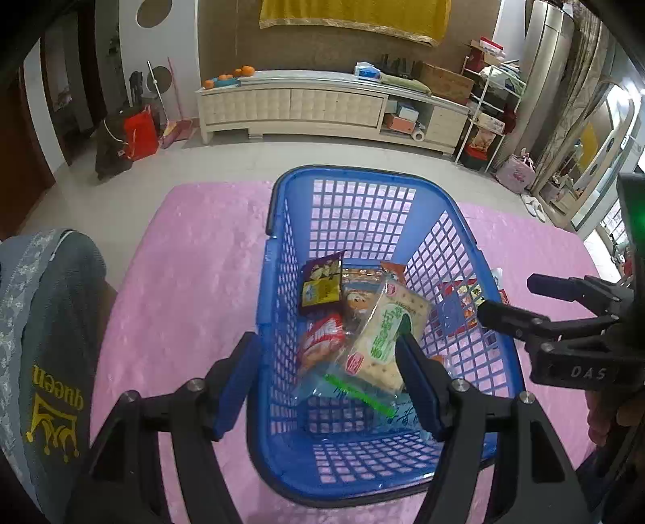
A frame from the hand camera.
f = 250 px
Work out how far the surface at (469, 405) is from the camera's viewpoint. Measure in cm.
The camera is 6.0 cm from the surface at (469, 405).
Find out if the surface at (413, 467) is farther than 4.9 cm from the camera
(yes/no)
Yes.
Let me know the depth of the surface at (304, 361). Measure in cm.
20.9 cm.
